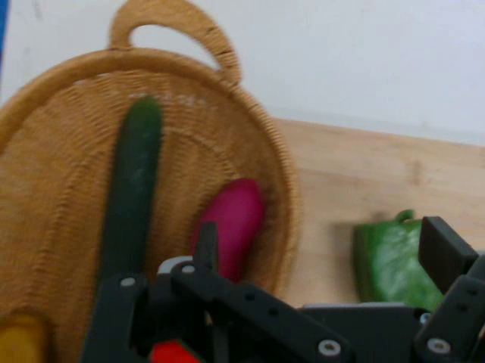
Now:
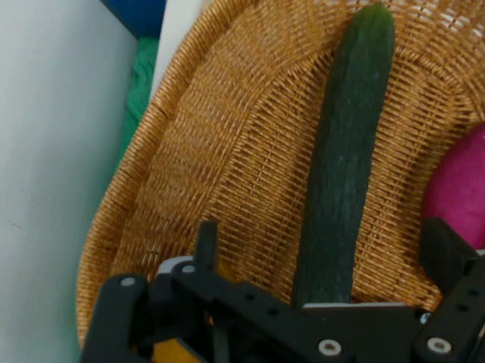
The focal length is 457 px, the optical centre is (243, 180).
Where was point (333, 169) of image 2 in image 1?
[112, 232]
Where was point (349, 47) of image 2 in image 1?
[125, 134]
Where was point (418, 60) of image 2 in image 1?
[191, 136]
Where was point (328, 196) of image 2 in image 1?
[108, 254]
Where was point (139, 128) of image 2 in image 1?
out of view
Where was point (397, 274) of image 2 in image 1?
hidden
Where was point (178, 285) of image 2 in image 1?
on the gripper
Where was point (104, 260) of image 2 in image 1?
out of view
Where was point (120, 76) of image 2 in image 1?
out of view
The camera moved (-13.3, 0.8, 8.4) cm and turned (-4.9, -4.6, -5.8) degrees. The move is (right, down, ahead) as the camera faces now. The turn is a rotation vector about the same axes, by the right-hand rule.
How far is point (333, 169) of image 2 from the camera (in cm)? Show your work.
Match in image 1: (112, 232)
Lens distortion: small
Without the rotation = (112, 232) rotated by (4.9, 4.6, 5.8) degrees = (149, 181)
Shift in x = 149 - 333 = -184 px
Pixels from centre = 149 - 243 = -94 px
Depth = (focal length * move right - pixels from centre * move ahead) / shift = (457 * (-13.3) - (-94) * 8.4) / (-184) = (-6078.1 - (-789.6)) / (-184) = -5288.5 / (-184) = 28.7 cm
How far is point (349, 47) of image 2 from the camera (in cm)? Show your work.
Match in image 1: (125, 134)
Lens distortion: small
Without the rotation = (125, 134) rotated by (4.9, 4.6, 5.8) degrees = (169, 85)
Shift in x = 169 - 349 = -180 px
Pixels from centre = 169 - 243 = -74 px
Depth = (focal length * move right - pixels from centre * move ahead) / shift = (457 * (-13.3) - (-74) * 8.4) / (-180) = (-6078.1 - (-621.6)) / (-180) = -5456.5 / (-180) = 30.3 cm
